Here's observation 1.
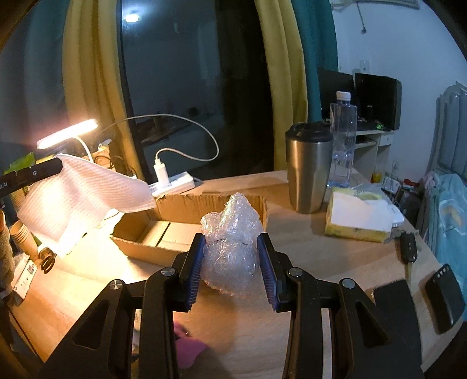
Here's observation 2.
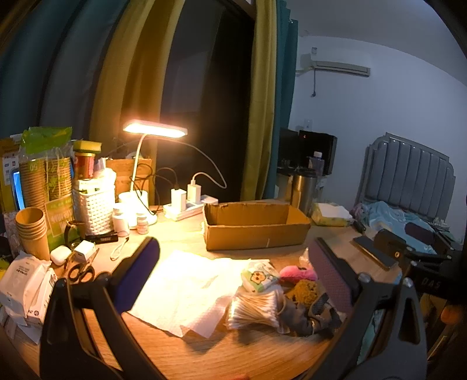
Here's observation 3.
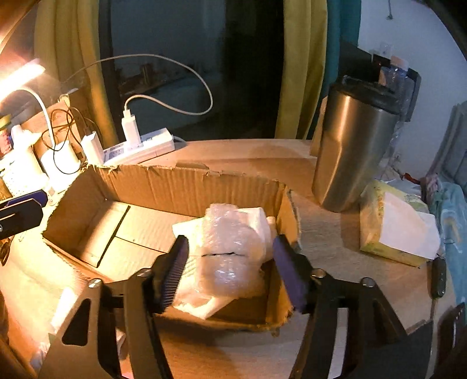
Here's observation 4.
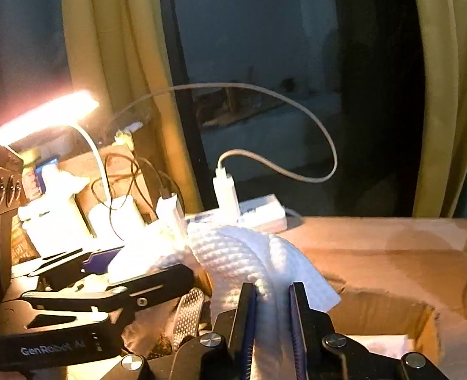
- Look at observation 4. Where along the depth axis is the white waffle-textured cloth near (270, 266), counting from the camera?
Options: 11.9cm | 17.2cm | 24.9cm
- 11.9cm
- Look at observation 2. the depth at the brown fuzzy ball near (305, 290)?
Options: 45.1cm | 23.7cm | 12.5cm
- 23.7cm
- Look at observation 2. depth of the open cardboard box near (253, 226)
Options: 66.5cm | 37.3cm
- 37.3cm
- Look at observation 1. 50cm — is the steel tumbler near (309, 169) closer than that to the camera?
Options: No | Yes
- Yes
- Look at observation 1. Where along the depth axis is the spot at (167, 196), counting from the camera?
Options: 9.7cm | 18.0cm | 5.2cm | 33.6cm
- 33.6cm
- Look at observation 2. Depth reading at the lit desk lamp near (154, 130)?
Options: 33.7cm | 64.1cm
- 33.7cm
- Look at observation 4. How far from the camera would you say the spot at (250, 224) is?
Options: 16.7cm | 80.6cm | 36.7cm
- 36.7cm
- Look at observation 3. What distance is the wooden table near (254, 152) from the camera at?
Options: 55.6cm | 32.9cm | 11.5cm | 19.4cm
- 32.9cm
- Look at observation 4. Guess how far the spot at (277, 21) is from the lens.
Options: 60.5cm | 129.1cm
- 60.5cm
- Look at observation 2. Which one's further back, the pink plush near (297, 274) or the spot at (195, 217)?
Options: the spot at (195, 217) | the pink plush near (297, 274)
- the spot at (195, 217)
